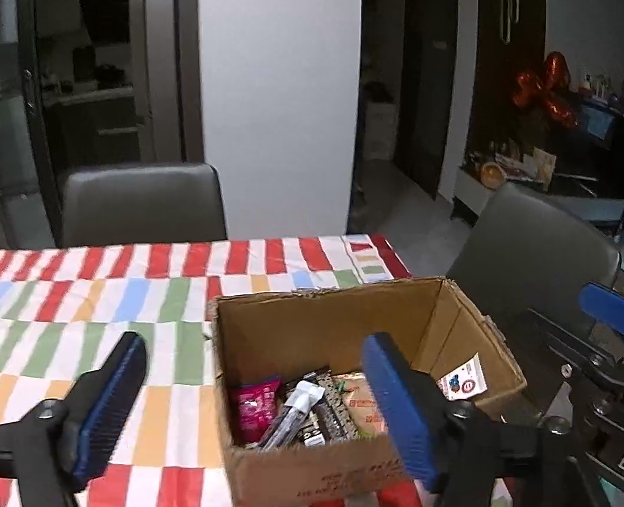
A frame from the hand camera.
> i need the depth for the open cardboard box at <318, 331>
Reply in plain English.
Somewhere near 13.5 in.
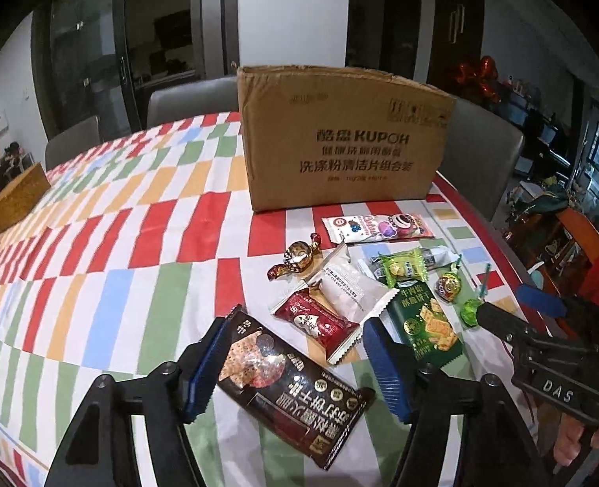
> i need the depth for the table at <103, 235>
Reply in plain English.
Somewhere near 9.7 in.
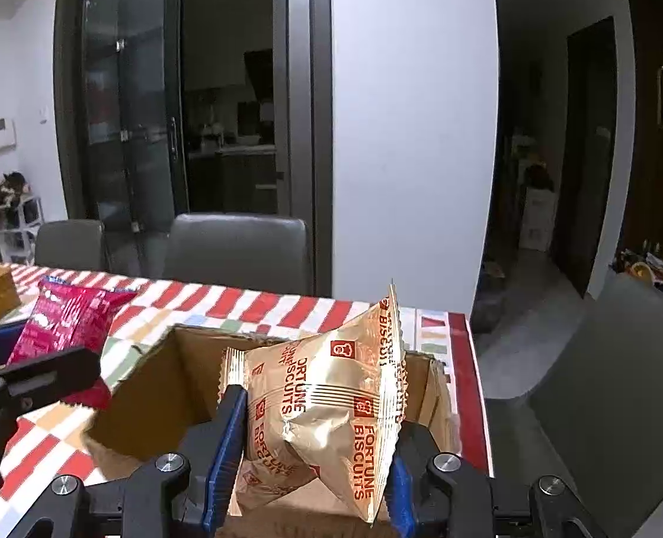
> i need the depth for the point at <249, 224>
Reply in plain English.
Somewhere near 32.1 in.
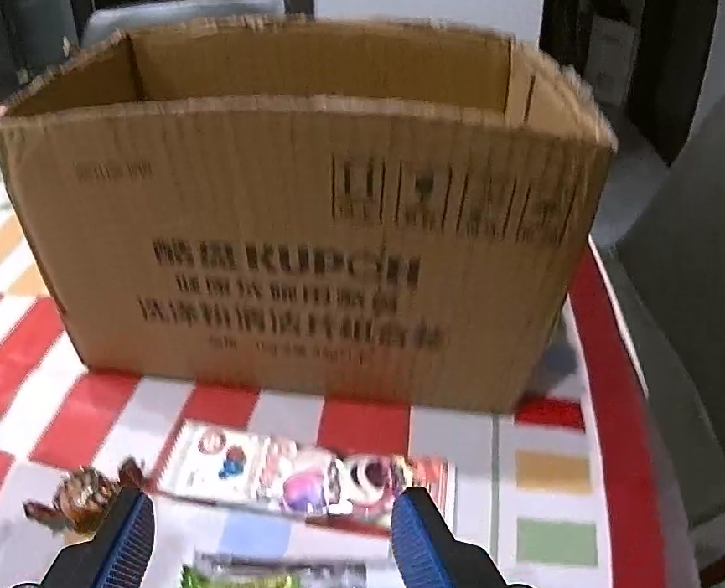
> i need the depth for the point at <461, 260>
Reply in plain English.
Somewhere near 7.3 in.
